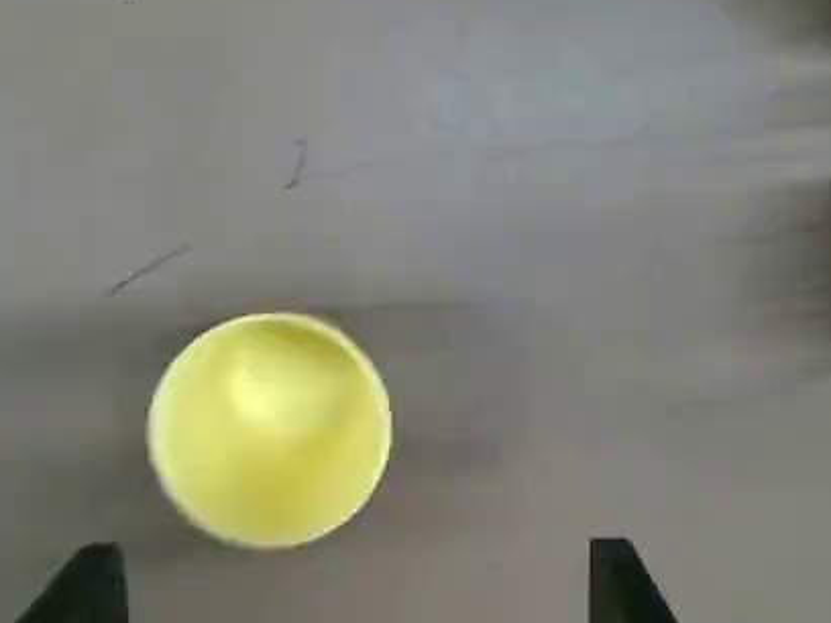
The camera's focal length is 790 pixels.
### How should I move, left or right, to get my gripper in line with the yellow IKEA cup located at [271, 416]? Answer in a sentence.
Compared with the jaws, the yellow IKEA cup located at [271, 416] is off to the left.

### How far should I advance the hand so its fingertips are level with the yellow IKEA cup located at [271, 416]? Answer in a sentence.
Projected onto the approach axis, the distance from the fingertips to the yellow IKEA cup located at [271, 416] comes to 17.3cm.

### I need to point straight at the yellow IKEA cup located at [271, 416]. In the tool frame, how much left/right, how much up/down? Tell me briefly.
Shift 4.9cm to the left and 2.8cm down.

